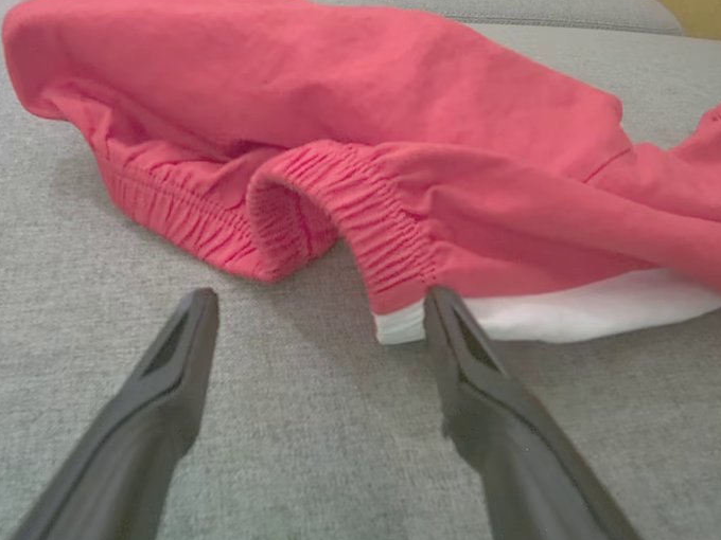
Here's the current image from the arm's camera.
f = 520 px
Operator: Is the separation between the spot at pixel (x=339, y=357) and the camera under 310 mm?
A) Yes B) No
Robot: A) Yes
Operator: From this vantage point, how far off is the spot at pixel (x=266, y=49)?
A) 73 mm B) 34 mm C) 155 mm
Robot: C) 155 mm
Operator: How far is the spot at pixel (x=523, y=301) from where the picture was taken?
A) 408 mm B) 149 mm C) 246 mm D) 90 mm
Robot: B) 149 mm
